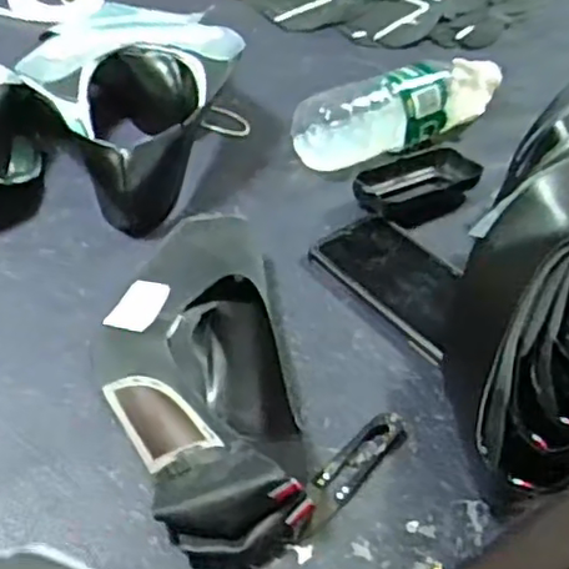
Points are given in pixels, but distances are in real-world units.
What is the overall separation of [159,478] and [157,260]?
17.7 centimetres

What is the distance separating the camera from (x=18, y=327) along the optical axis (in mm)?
498

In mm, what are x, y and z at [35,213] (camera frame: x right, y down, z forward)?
(-195, -55, 586)

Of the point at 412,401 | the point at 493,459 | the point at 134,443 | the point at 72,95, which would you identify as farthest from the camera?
the point at 72,95

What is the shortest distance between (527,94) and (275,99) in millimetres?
261

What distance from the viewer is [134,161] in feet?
1.798

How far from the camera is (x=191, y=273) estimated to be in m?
0.522

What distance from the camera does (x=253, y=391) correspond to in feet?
1.489

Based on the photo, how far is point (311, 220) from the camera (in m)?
0.619

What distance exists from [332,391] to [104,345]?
0.151 metres

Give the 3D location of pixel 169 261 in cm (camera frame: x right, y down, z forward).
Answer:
(-8.3, -1.6, 53.9)

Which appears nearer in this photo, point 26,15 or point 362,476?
point 362,476

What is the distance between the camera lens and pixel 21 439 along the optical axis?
0.434 metres

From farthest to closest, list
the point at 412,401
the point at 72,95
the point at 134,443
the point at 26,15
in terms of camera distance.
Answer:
the point at 26,15
the point at 72,95
the point at 412,401
the point at 134,443

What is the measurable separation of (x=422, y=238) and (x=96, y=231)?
0.256 metres

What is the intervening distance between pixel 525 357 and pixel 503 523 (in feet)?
0.309

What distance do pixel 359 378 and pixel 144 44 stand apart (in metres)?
0.363

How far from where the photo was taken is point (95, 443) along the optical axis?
0.437m

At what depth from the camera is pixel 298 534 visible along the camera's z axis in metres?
0.411

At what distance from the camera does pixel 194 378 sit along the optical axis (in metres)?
0.467

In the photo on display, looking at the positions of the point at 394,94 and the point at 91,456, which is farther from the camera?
the point at 394,94

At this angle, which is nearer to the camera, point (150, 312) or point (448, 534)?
point (448, 534)

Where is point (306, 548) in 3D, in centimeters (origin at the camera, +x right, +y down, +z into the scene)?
(1.2, 14.2, 40.6)
